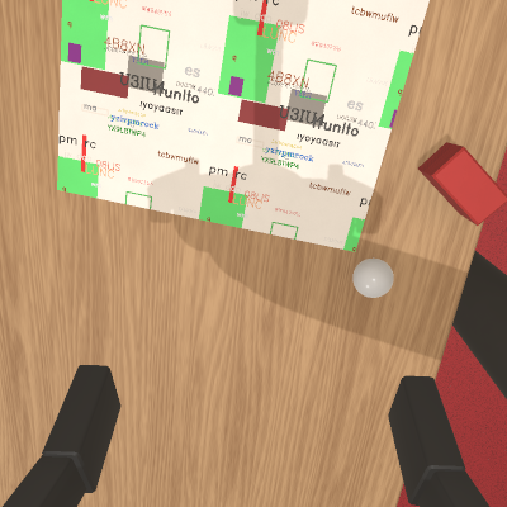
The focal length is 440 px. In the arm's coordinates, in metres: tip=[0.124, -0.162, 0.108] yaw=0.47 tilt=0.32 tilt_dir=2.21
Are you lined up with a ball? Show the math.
Ball: pixel (373, 278)
Where the gripper would land: (275, 220)
Error right in the picture ≈ 0.065 m
Error up in the picture ≈ -0.029 m
Picture right, in the arm's axes = (cos(yaw), sin(yaw)) = (cos(0.47), sin(0.47)) = (0.892, 0.453)
Picture up, in the arm's axes = (-sin(yaw), cos(yaw)) = (-0.453, 0.892)
Move = error right * picture right + error up * picture up = 0.065 * (0.892, 0.453) + (-0.029) * (-0.453, 0.892) = (0.071, 0.004) m
Goal = tip + move = (0.124, -0.162) + (0.071, 0.004) = (0.195, -0.158) m
Distance to move = sqrt(0.071^2 + 0.004^2) = 0.071 m
Lined up (within 0.02 m)? 0.071 >= 0.02, so no
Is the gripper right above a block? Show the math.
Block: pixel (463, 183)
Where the gripper would land: (275, 220)
Error right in the picture ≈ 0.106 m
Error up in the picture ≈ 0.035 m
Picture right, in the arm's axes = (cos(yaw), sin(yaw)) = (cos(0.47), sin(0.47)) = (0.892, 0.453)
Picture up, in the arm's axes = (-sin(yaw), cos(yaw)) = (-0.453, 0.892)
Move = error right * picture right + error up * picture up = 0.106 * (0.892, 0.453) + 0.035 * (-0.453, 0.892) = (0.079, 0.079) m
Goal = tip + move = (0.124, -0.162) + (0.079, 0.079) = (0.203, -0.083) m
Distance to move = sqrt(0.079^2 + 0.079^2) = 0.112 m
Lined up (within 0.02 m)? 0.112 >= 0.02, so no
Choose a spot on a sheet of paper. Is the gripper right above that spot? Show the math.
Sheet of paper: pixel (240, 64)
Where the gripper would land: (275, 220)
Error right in the picture ≈ -0.025 m
Error up in the picture ≈ 0.096 m
Picture right, in the arm's axes = (cos(yaw), sin(yaw)) = (cos(0.47), sin(0.47)) = (0.892, 0.453)
Picture up, in the arm's axes = (-sin(yaw), cos(yaw)) = (-0.453, 0.892)
Move = error right * picture right + error up * picture up = -0.025 * (0.892, 0.453) + 0.096 * (-0.453, 0.892) = (-0.066, 0.074) m
Goal = tip + move = (0.124, -0.162) + (-0.066, 0.074) = (0.058, -0.088) m
Distance to move = sqrt((-0.066)^2 + 0.074^2) = 0.099 m
Lined up (within 0.02 m)? 0.099 >= 0.02, so no
